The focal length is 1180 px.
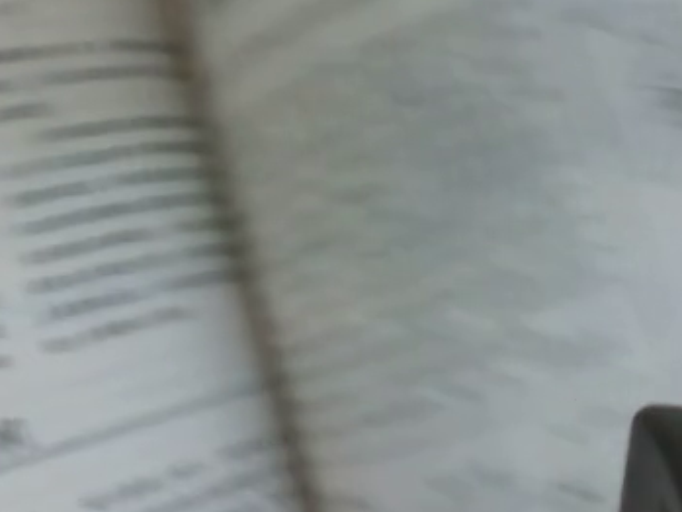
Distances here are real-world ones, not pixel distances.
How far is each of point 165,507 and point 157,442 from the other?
11mm

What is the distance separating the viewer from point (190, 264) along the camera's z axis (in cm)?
22.7

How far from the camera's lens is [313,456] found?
224 millimetres

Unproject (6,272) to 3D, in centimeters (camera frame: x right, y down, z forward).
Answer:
(-6.1, 0.3, 21.1)

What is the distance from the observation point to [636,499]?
113mm

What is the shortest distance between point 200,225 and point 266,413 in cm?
3.9

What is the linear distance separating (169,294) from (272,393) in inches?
1.09

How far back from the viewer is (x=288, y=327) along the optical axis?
0.224 m

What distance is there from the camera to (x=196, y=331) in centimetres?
22.3

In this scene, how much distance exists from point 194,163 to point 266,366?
43 millimetres

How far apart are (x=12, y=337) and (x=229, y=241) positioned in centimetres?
4.7

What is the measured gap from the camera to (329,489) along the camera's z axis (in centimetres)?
22.3

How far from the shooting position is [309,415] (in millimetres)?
223

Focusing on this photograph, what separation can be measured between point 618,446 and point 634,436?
2.91 inches

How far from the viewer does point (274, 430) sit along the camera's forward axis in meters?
0.225

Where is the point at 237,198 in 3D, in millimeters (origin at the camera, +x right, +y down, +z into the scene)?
(-21, -11, 233)

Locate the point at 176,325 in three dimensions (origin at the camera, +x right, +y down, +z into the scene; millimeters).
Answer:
(-31, 13, 222)

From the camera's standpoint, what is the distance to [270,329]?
0.229m
